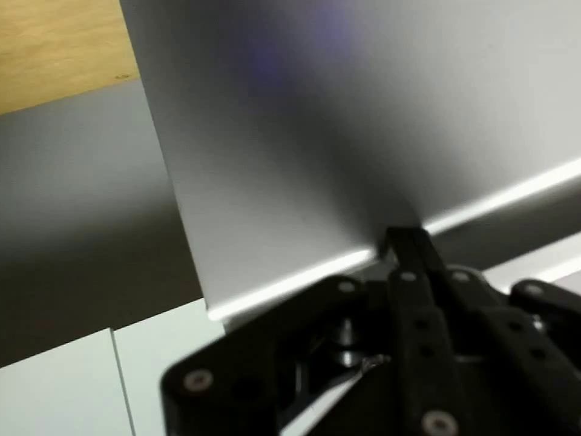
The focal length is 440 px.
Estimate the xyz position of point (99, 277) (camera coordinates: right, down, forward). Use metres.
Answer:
(-0.635, 0.197, 1.529)

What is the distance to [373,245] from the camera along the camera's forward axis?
0.538ft

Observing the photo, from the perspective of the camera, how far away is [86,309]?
1507mm

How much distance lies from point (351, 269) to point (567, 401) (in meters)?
0.097

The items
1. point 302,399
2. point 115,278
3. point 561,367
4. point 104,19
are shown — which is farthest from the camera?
point 115,278

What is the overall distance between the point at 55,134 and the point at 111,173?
297 millimetres

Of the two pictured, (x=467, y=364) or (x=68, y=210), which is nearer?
(x=467, y=364)

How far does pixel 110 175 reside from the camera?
5.340 ft

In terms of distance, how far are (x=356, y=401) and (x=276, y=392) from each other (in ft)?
0.055

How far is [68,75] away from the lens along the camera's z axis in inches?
37.90

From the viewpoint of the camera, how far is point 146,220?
1.552m

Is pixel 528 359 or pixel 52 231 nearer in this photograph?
pixel 528 359

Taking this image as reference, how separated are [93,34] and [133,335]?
2.007 ft

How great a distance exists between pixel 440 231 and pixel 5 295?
5.794ft

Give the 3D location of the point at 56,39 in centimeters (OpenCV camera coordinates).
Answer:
(-44.0, -33.7, 87.2)

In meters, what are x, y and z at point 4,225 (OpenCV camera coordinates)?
(-1.019, 0.027, 1.660)

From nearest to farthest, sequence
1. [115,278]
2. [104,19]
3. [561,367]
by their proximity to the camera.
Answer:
[561,367], [104,19], [115,278]

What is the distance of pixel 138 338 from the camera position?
96.8cm

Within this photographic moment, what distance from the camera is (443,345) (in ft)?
0.291

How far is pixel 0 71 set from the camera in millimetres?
913

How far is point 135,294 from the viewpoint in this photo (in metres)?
1.487

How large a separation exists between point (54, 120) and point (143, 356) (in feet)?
3.877

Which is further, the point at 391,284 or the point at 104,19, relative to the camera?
the point at 104,19
